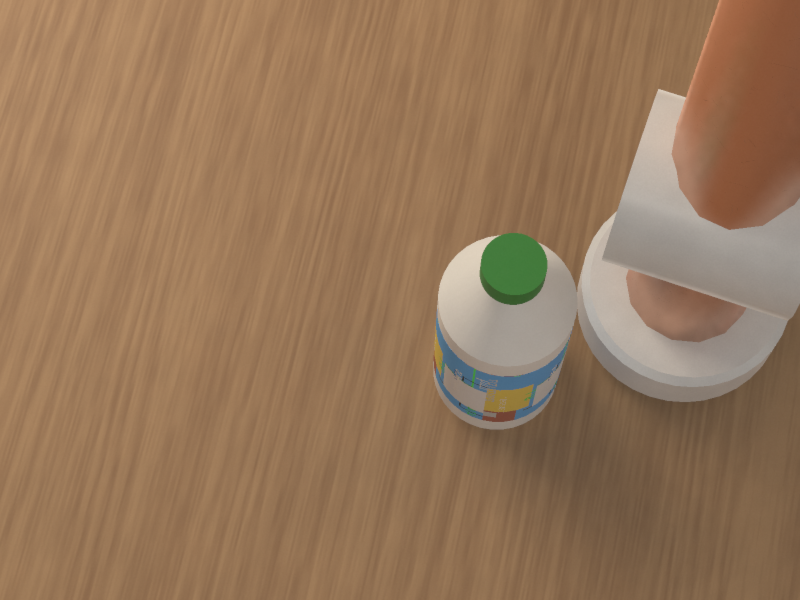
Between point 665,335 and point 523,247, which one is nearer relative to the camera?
point 523,247

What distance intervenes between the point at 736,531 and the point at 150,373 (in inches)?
12.49

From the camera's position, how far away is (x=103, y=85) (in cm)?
101.5

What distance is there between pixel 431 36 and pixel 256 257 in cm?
16.5

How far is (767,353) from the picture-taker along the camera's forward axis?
93.0cm

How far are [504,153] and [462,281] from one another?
0.586 ft

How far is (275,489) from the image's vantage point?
93.7cm

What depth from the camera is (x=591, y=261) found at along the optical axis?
94.3 cm

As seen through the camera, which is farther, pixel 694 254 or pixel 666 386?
pixel 666 386

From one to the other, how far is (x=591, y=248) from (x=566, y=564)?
0.165 meters

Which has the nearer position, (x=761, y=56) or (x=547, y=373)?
(x=761, y=56)

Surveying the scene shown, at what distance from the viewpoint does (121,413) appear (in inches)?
37.42

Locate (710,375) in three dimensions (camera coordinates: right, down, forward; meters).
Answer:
(0.158, 0.039, 0.922)

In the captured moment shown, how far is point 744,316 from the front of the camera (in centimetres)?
93.3

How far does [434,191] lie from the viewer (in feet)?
3.261

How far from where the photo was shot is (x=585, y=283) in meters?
0.941

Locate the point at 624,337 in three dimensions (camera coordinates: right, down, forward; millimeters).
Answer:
(115, 19, 929)
